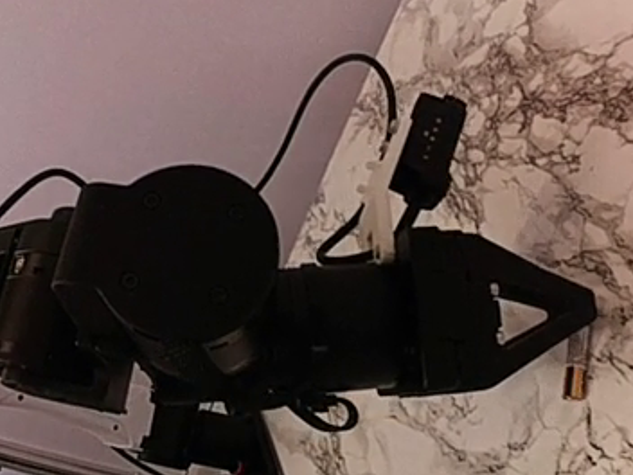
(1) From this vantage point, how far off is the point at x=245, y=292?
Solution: about 18.2cm
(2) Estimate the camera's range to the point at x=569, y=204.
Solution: about 33.2cm
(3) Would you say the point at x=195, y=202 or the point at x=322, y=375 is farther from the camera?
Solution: the point at x=322, y=375
